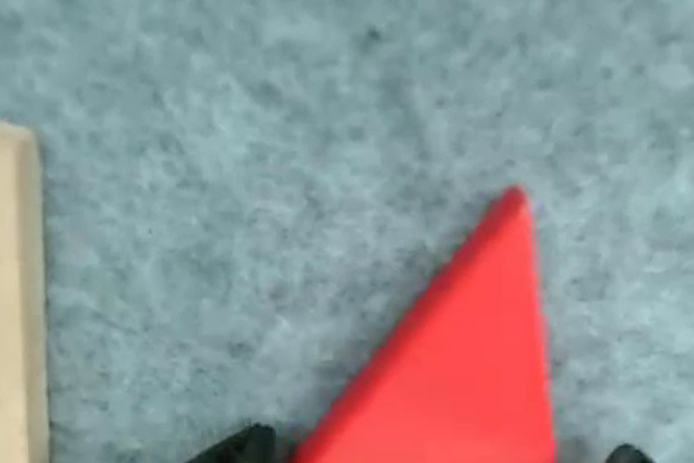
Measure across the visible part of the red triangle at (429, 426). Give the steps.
True size ≈ 3.8 cm
Endpoints: (310, 437), (551, 416)
Size in the image = √((551 - 310)² + (437 - 416)²) = 242 px
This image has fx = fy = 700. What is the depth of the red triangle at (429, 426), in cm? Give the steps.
Distance = focal length · true size / size in the image = 700 · 3.8 / 242 = 11.0 cm
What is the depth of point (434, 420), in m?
0.107
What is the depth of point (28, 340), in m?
0.108
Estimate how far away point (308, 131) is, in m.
0.097
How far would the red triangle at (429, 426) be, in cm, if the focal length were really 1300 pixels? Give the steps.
Distance = focal length · true size / size in the image = 1300 · 3.8 / 242 = 20.4 cm
